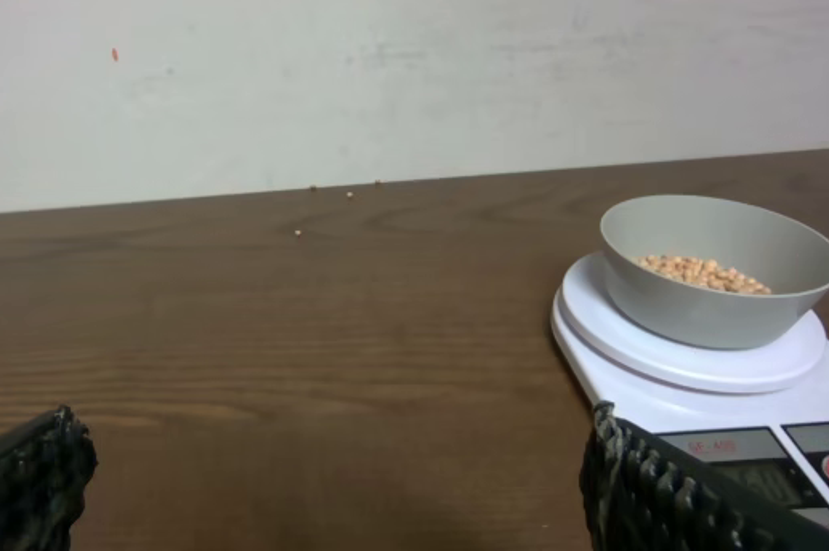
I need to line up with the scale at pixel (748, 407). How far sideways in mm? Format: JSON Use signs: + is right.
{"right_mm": 214}
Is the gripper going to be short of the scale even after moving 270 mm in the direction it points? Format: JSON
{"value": false}
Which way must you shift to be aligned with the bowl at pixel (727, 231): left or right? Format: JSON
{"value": "right"}
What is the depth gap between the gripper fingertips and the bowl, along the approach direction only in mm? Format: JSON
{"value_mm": 242}
